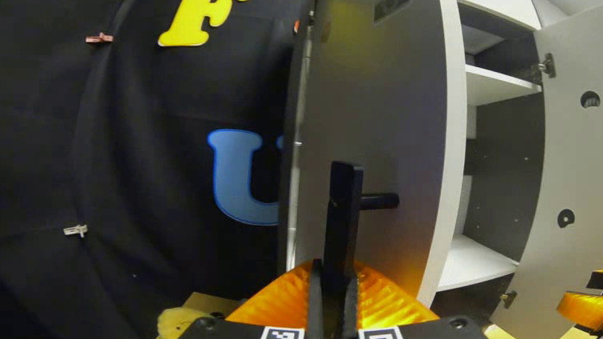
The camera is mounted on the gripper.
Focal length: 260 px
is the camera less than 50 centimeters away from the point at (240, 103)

No

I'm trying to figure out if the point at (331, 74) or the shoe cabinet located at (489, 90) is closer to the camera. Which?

The point at (331, 74)

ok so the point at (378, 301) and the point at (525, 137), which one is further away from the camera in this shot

The point at (525, 137)

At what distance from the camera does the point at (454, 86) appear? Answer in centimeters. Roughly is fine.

12 centimeters

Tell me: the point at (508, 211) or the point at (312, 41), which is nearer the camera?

The point at (312, 41)

